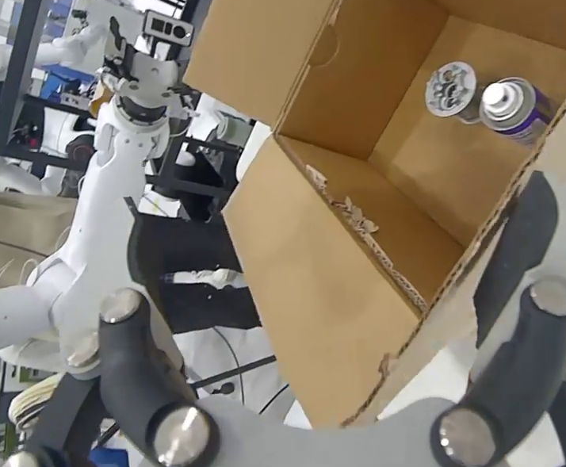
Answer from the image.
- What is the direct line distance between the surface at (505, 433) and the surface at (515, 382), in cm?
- It comes to 0.8 cm.
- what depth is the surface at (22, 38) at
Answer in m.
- The camera is 0.719 m from the surface at (22, 38).
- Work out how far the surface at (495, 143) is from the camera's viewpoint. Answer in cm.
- About 36.8 cm.
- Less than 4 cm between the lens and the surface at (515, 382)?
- no
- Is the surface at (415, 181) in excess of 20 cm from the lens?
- yes
